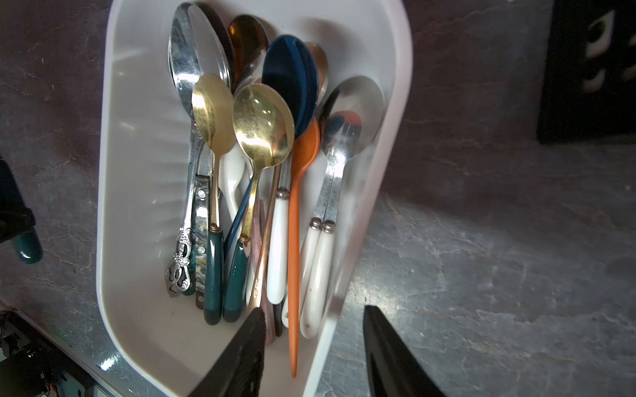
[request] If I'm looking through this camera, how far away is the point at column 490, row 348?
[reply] 5.7 inches
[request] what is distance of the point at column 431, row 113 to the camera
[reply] 5.5 inches
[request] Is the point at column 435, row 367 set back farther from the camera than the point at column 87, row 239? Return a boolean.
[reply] False
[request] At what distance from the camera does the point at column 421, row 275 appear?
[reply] 6.0 inches
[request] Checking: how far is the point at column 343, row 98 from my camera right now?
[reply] 5.7 inches
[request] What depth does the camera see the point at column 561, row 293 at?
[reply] 5.1 inches
